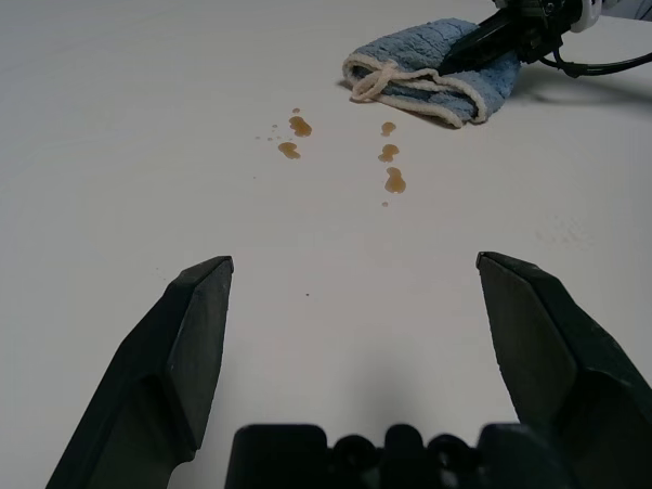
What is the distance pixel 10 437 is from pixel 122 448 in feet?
0.435

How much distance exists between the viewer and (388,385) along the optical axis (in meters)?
0.188

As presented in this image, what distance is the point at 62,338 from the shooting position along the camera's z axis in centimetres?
19.4

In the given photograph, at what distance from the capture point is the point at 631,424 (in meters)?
0.066

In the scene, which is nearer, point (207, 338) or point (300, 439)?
point (300, 439)

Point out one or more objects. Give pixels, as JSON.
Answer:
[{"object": "water", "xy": [392, 181]}]

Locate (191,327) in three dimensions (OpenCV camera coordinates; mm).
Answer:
(-29, 18, 93)

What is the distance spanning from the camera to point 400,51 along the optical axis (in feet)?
1.276

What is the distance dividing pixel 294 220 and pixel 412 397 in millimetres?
130

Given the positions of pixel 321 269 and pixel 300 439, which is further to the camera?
pixel 321 269

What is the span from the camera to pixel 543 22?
0.358 meters

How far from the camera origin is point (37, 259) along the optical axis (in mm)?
229

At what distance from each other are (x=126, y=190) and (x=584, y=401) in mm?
277

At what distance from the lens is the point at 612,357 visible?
0.074 m

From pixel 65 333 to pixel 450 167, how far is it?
0.269 m

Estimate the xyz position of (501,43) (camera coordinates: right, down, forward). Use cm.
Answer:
(15.4, -17.5, 37.6)

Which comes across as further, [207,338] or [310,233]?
[310,233]

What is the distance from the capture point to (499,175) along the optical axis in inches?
12.56
